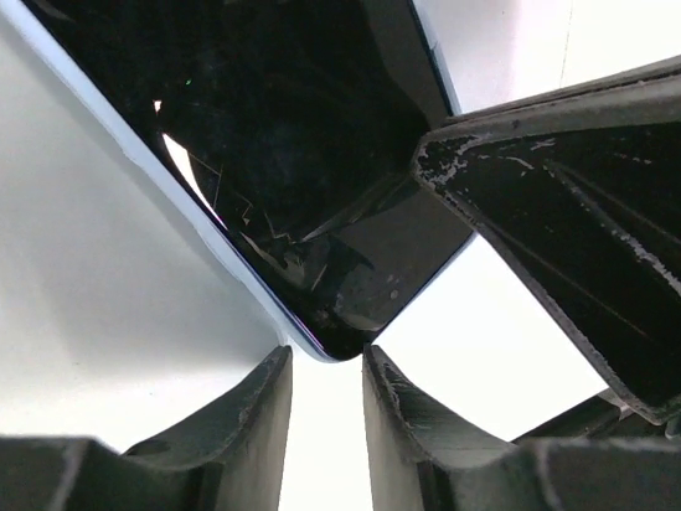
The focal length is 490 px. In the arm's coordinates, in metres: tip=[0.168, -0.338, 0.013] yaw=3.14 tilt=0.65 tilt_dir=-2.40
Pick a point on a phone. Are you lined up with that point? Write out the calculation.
Phone: pixel (287, 111)
Where the gripper would land if lowered vertically: (321, 359)
Gap right in the picture ≈ -0.008 m
Gap up in the picture ≈ 0.072 m
Picture right, in the arm's axes = (cos(yaw), sin(yaw)) = (cos(3.14), sin(3.14)) = (-1.000, 0.002)
Picture up, in the arm's axes = (-sin(yaw), cos(yaw)) = (-0.002, -1.000)
Move = gap right × picture right + gap up × picture up = -0.008 × (-1.000, 0.002) + 0.072 × (-0.002, -1.000) = (0.008, -0.072) m
New position = tip + move = (0.168, -0.338) + (0.008, -0.072) = (0.176, -0.410) m
Distance to move = √(0.008² + (-0.072)²) = 0.072 m
Lined up (within 0.02 m)? 0.072 ≥ 0.02, so no
